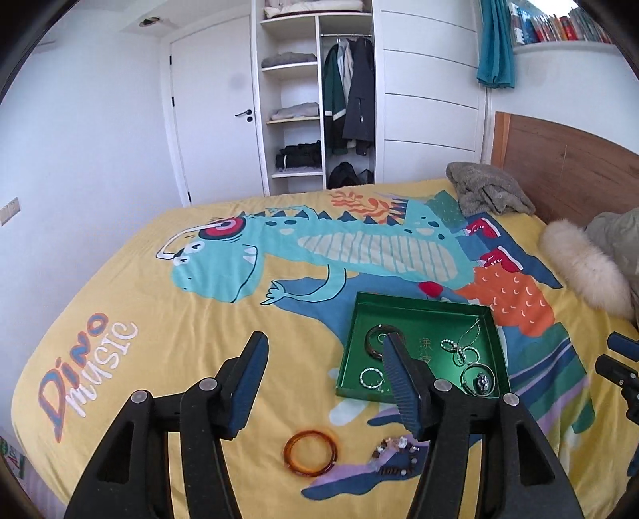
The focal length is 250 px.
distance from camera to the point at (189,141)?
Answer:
1.837 m
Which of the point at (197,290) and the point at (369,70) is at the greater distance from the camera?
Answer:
The point at (369,70)
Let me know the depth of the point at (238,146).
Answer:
1.882 m
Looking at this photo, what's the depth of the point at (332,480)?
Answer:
0.248 m
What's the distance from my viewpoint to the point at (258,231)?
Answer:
0.809 m
